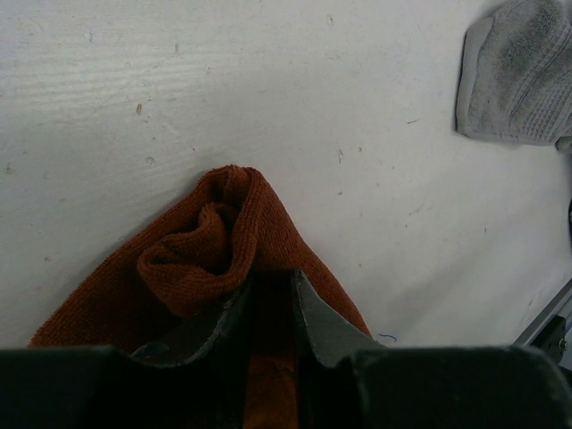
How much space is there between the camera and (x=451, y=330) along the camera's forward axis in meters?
0.296

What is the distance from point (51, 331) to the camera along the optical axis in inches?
4.52

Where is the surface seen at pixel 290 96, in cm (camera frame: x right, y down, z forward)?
(0.0, -5.6, 16.1)

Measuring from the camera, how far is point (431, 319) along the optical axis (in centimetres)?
27.2

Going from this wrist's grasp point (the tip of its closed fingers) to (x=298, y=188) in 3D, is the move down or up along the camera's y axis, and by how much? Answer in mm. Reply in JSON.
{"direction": "up", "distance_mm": 39}

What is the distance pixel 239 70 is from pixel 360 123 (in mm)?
76

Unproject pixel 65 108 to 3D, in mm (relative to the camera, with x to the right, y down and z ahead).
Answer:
(-74, -35, 112)

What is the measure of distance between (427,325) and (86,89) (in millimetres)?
266

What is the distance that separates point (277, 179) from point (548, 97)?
0.240 meters

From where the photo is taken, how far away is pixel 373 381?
0.035 meters

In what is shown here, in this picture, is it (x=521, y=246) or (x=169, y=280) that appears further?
(x=521, y=246)

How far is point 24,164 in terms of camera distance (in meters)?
0.109

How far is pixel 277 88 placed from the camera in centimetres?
15.6

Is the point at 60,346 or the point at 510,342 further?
the point at 510,342

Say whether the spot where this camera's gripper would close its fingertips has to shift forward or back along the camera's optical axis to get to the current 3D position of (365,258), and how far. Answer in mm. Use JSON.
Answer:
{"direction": "forward", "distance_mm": 64}

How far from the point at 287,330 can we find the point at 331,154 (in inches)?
3.58

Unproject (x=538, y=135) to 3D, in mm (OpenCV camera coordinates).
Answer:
(199, -66, 278)

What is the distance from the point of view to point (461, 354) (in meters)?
0.033

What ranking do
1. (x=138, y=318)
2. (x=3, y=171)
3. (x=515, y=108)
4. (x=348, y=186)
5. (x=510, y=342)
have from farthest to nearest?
(x=510, y=342) > (x=515, y=108) > (x=348, y=186) > (x=138, y=318) > (x=3, y=171)

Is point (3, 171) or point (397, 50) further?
point (397, 50)

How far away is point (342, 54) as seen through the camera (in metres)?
0.174

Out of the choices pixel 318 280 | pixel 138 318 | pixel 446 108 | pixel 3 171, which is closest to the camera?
pixel 3 171

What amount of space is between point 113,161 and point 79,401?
10.6 cm

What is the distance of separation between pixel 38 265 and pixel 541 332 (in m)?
0.513

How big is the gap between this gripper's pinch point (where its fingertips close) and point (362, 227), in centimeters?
7.8

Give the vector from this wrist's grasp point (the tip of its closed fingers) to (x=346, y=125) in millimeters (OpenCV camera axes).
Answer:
(37, -73, 36)

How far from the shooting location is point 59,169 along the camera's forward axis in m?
0.114
